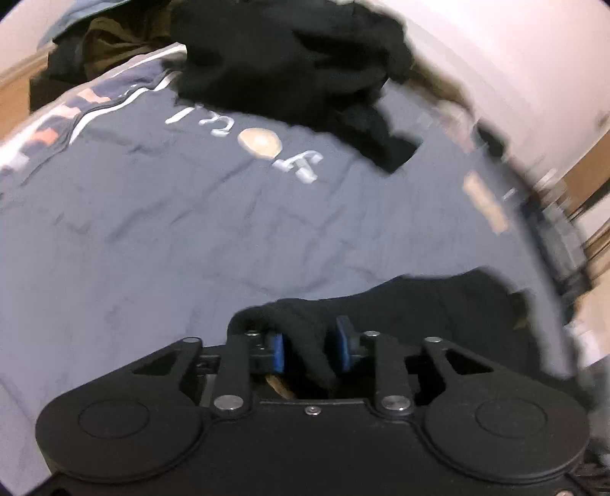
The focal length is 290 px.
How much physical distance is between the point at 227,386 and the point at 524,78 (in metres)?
2.10

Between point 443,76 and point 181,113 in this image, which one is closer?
point 181,113

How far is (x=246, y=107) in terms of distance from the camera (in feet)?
1.15

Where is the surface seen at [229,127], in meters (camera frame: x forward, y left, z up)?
(0.324, 0.107, 0.157)

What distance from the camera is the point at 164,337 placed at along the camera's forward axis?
0.17 meters

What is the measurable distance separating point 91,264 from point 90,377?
84 millimetres

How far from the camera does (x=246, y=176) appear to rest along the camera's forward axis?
29.4 cm

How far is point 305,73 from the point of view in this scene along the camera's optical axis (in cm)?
35.3

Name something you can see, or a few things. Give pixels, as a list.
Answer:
- sleeve cuff (305, 324)

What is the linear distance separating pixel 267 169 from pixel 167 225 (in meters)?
0.14

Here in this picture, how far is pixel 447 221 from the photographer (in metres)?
0.51

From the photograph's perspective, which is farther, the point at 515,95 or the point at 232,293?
the point at 515,95

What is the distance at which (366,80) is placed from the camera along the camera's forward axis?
1.520ft

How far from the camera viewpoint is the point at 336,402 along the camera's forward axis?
0.06 meters

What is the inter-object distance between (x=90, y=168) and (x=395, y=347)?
284mm

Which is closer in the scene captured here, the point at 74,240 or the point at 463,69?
the point at 74,240

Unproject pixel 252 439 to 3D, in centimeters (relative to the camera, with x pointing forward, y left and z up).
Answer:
(4.9, 1.3, -3.9)

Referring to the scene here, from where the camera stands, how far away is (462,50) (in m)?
1.17
